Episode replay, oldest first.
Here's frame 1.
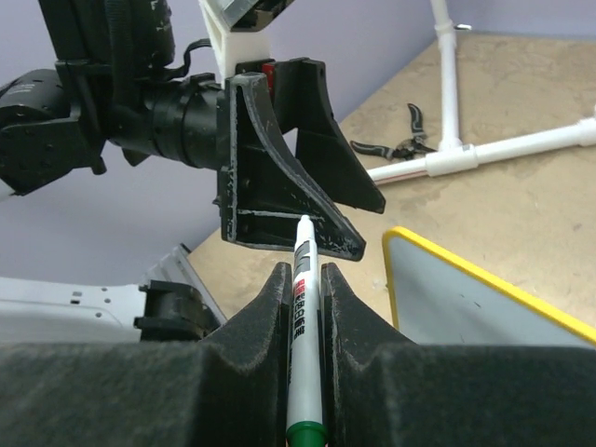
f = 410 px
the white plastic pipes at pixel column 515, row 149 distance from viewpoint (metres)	0.52
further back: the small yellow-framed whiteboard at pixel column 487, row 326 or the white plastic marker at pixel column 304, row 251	small yellow-framed whiteboard
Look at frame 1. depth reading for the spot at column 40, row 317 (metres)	0.39
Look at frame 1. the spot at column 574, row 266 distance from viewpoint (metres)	0.40
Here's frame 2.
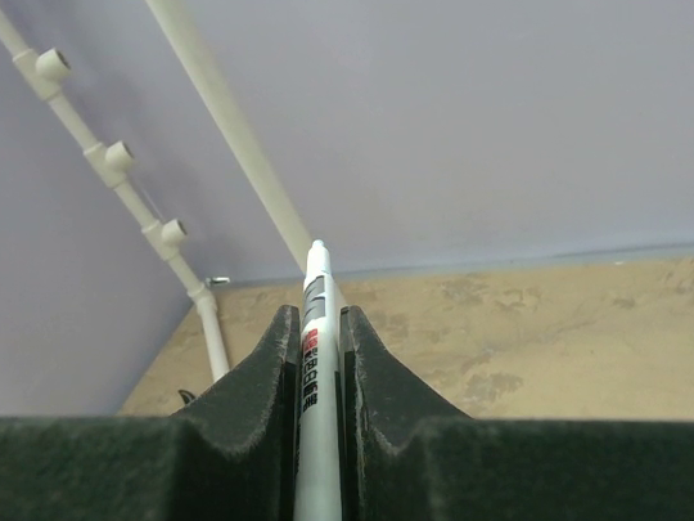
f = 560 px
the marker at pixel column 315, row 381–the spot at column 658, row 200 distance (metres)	0.66
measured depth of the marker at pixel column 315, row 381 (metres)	0.12
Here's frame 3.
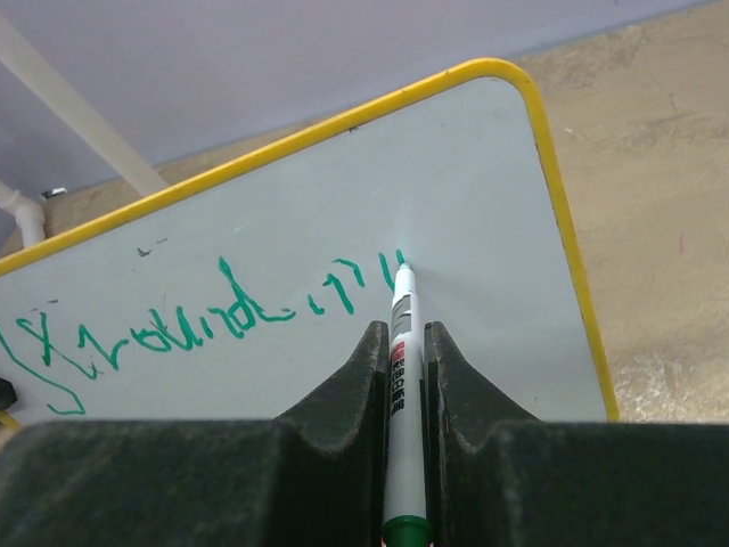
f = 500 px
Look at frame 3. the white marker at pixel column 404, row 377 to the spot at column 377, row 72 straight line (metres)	0.58
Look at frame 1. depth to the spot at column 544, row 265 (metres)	0.42
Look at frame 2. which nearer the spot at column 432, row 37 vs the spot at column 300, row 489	spot at column 300, row 489
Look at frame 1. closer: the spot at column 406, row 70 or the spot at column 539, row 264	spot at column 539, row 264
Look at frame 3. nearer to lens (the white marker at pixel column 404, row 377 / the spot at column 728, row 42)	white marker at pixel column 404, row 377
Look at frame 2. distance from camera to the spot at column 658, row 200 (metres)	0.66
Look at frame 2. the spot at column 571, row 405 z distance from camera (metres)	0.56
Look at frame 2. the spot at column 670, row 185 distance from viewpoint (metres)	0.64
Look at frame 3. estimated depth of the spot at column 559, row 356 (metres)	0.21
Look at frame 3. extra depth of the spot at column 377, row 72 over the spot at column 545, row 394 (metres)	0.40
